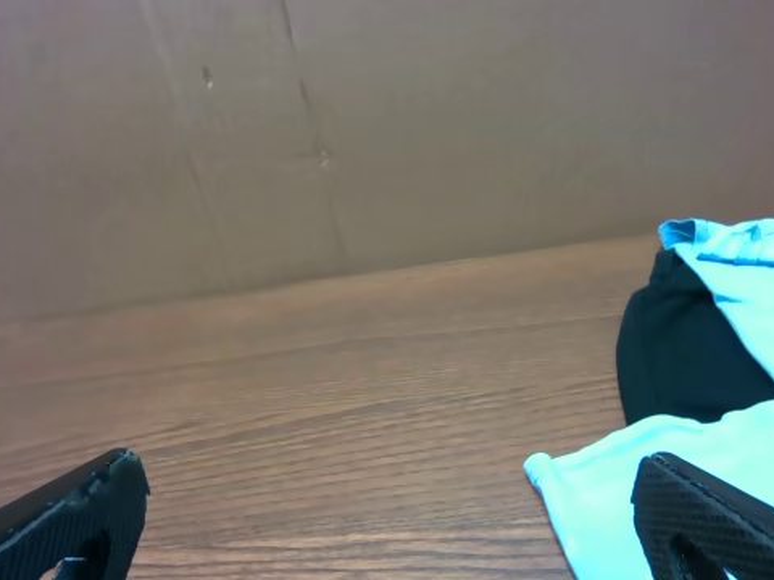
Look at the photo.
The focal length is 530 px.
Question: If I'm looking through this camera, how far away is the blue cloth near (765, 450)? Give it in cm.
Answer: around 29.4 cm

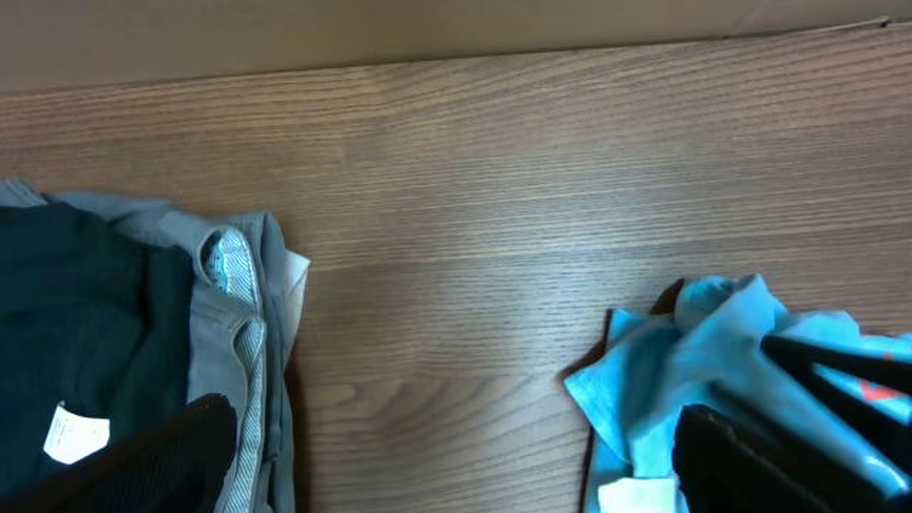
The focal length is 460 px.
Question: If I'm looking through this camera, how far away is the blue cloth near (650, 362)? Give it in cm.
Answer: around 31.9 cm

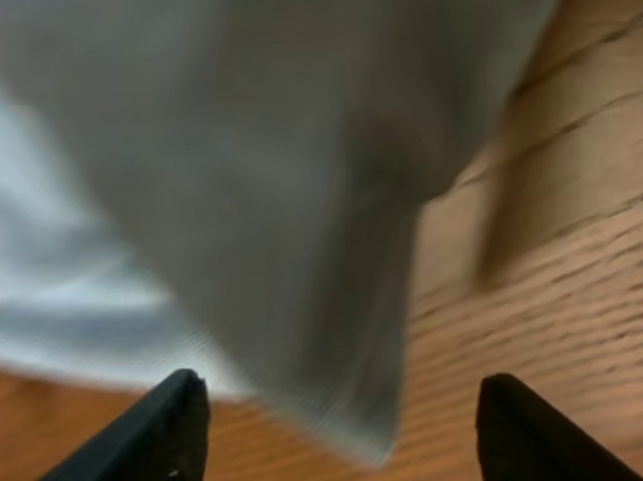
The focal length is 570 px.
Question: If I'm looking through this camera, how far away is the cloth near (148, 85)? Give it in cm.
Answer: around 8.4 cm

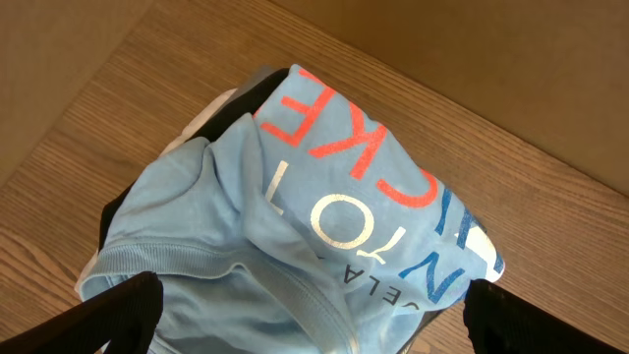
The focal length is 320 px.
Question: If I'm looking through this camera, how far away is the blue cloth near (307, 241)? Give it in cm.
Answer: around 19.8 cm

